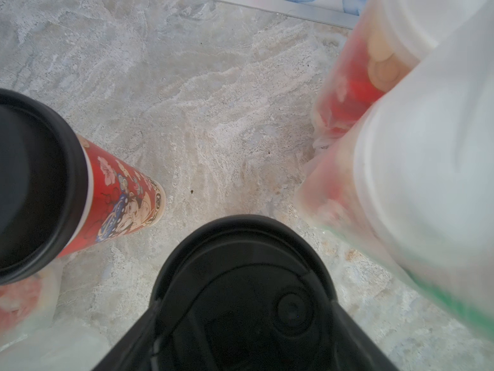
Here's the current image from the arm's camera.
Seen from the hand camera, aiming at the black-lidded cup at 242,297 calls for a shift up.
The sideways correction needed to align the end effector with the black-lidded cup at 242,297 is 4 mm to the left.
